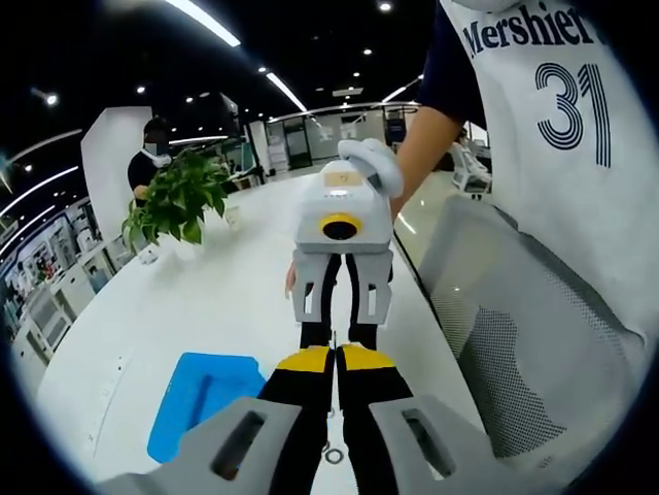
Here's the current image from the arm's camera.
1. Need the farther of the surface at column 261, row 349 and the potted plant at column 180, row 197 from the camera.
potted plant at column 180, row 197
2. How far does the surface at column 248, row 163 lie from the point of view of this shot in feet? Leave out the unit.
5.4
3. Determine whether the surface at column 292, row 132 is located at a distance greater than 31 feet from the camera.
no
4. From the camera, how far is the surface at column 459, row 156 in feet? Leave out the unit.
5.9
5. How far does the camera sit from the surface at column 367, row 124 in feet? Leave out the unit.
17.5
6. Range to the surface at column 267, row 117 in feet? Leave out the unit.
16.6
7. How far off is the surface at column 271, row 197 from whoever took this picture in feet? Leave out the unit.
3.9
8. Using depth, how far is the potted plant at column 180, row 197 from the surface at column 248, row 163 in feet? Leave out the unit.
4.5
